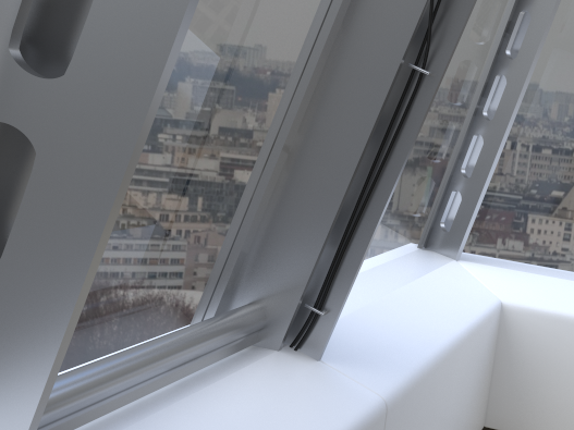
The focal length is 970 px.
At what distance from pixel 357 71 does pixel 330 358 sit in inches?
32.5

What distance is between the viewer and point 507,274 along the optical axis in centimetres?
443

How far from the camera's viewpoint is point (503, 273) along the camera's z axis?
4444mm

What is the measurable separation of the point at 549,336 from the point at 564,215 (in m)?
0.67

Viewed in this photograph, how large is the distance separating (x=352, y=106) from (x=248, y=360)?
2.35ft

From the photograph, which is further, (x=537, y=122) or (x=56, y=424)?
(x=537, y=122)

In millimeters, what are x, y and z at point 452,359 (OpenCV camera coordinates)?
(584, 512, 3373)

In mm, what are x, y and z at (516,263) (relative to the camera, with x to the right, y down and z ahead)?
(1130, 242, 4671)

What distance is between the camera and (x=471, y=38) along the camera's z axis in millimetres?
3836

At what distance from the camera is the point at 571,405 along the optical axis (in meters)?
4.11

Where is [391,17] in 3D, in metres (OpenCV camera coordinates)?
(0.27, -0.50, 2.46)

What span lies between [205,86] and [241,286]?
766 mm

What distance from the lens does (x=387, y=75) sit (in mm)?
2473

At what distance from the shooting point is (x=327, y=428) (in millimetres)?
2331

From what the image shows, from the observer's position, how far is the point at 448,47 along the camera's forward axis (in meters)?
2.49

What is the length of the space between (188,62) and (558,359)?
271 centimetres

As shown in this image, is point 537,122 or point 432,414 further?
point 537,122

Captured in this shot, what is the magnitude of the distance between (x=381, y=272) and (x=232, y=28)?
2.11 metres

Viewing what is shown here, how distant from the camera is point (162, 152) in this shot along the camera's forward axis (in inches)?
80.6

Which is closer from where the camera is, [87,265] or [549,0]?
[87,265]

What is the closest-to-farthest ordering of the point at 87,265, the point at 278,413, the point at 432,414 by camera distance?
the point at 87,265, the point at 278,413, the point at 432,414

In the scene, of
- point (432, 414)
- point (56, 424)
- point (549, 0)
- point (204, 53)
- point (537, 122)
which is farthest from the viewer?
point (537, 122)

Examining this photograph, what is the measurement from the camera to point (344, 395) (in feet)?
8.38
